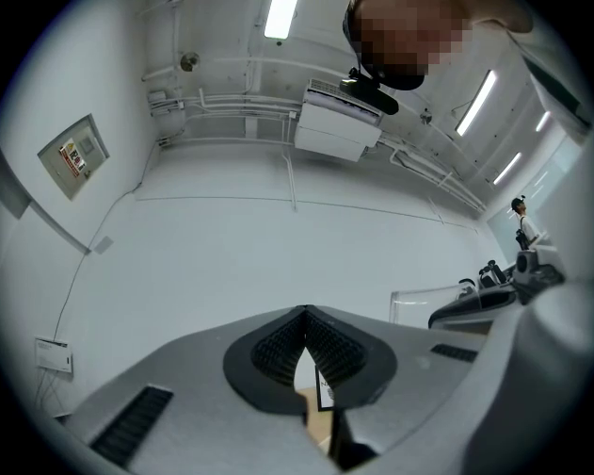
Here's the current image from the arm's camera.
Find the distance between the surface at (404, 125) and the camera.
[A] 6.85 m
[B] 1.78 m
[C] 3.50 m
[B]

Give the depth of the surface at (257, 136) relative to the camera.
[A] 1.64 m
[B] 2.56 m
[A]

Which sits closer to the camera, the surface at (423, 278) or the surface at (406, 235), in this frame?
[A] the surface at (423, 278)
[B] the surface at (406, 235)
[A]

